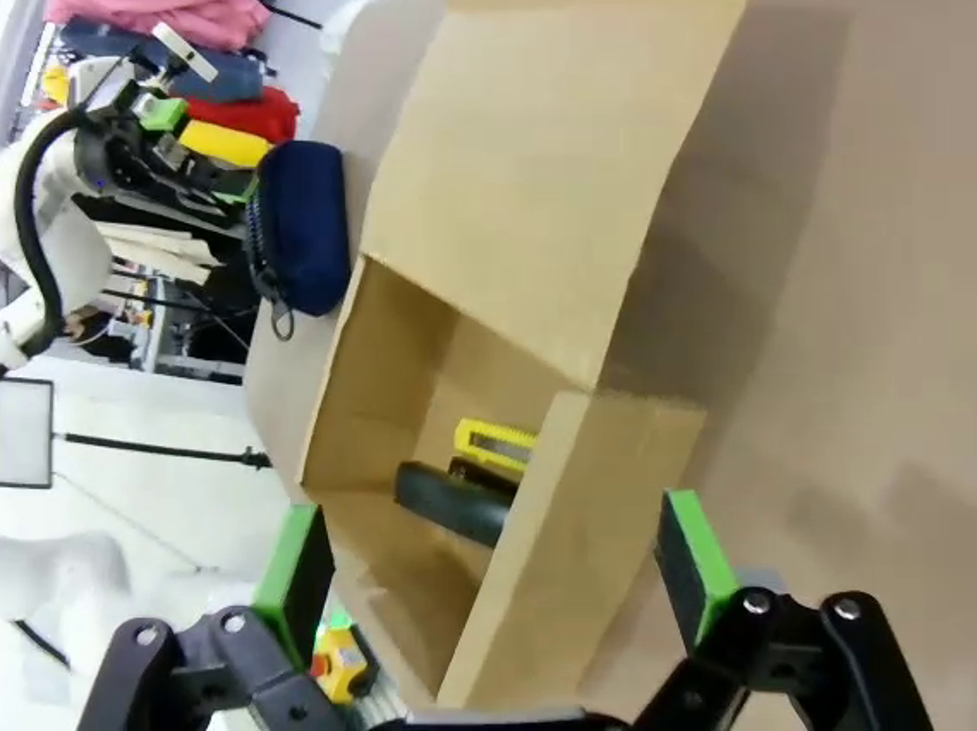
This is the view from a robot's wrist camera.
Of the two sideways gaps around the blue pouch, is the gap to the left border the smaller one?
[a] yes [b] no

a

Poking the blue pouch so it moves away from the image's vertical centre line: right or left side?
[a] right [b] left

a

